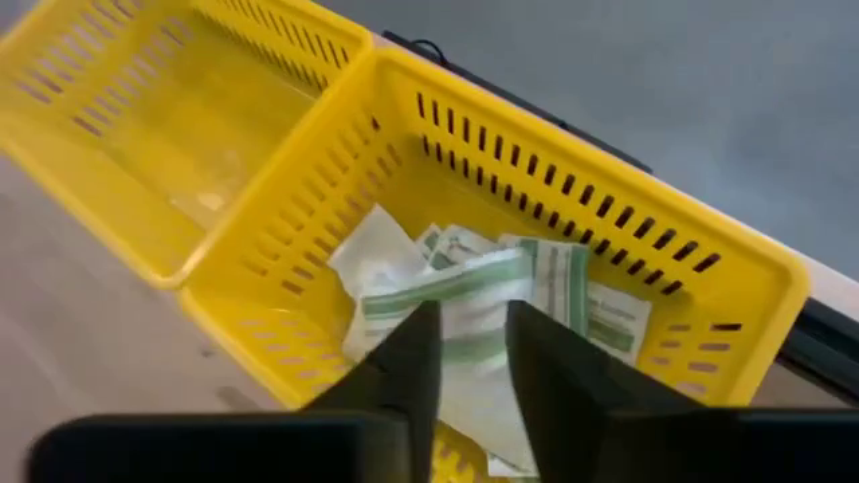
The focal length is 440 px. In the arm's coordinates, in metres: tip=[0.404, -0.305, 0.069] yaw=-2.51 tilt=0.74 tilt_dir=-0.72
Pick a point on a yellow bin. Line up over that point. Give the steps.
Yellow bin: at (159, 89)
Where the gripper would land: (495, 346)
Gap right in the picture ~ -0.174 m
Gap up in the picture ~ 0.138 m
Picture right, in the arm's axes = (cos(yaw), sin(yaw)) = (cos(-2.51), sin(-2.51)) = (-0.807, -0.590)
Picture up, in the arm's axes = (-sin(yaw), cos(yaw)) = (0.590, -0.807)
Move = gap right * picture right + gap up * picture up = -0.174 * (-0.807, -0.590) + 0.138 * (0.590, -0.807) = (0.222, -0.009) m
New position = tip + move = (0.404, -0.305) + (0.222, -0.009) = (0.626, -0.314) m
Length of the move = sqrt(0.222**2 + (-0.009)**2) = 0.222 m
Lined up already (within 0.02 m)? 0.222 >= 0.02, so no
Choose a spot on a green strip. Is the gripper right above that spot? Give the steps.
Green strip: at (505, 270)
Where the gripper would land: (495, 346)
Gap right in the picture ~ 0.005 m
Gap up in the picture ~ 0.029 m
Picture right, in the arm's axes = (cos(yaw), sin(yaw)) = (cos(-2.51), sin(-2.51)) = (-0.807, -0.590)
Picture up, in the arm's axes = (-sin(yaw), cos(yaw)) = (0.590, -0.807)
Move = gap right * picture right + gap up * picture up = 0.005 * (-0.807, -0.590) + 0.029 * (0.590, -0.807) = (0.013, -0.026) m
New position = tip + move = (0.404, -0.305) + (0.013, -0.026) = (0.417, -0.331) m
Length of the move = sqrt(0.013**2 + (-0.026)**2) = 0.029 m
Lined up (within 0.02 m)? 0.029 >= 0.02, so no
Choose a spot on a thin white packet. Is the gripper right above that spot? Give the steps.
Thin white packet: at (619, 310)
Where the gripper would land: (495, 346)
Gap right in the picture ~ 0.047 m
Gap up in the picture ~ 0.013 m
Picture right, in the arm's axes = (cos(yaw), sin(yaw)) = (cos(-2.51), sin(-2.51)) = (-0.807, -0.590)
Picture up, in the arm's axes = (-sin(yaw), cos(yaw)) = (0.590, -0.807)
Move = gap right * picture right + gap up * picture up = 0.047 * (-0.807, -0.590) + 0.013 * (0.590, -0.807) = (-0.030, -0.038) m
New position = tip + move = (0.404, -0.305) + (-0.030, -0.038) = (0.374, -0.343) m
Length of the move = sqrt((-0.030)**2 + (-0.038)**2) = 0.048 m
Lined up (within 0.02 m)? 0.048 >= 0.02, so no
